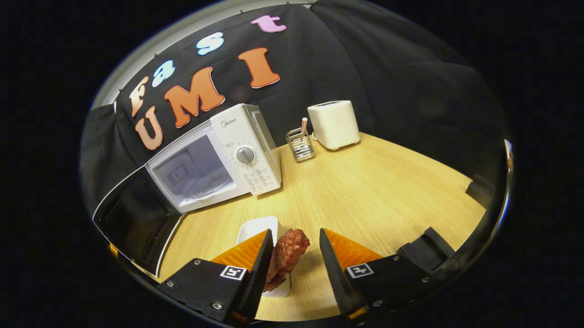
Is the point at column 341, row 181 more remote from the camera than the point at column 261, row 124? No
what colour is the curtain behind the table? black
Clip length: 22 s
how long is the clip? The clip is 22 s long.
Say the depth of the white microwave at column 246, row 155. Around 302 millimeters
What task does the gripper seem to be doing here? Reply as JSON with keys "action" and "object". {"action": "picking up or placing", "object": "reddish-brown food-like item"}
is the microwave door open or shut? shut
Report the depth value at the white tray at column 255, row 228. Around 216 millimeters
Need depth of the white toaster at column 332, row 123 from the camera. Around 395 millimeters
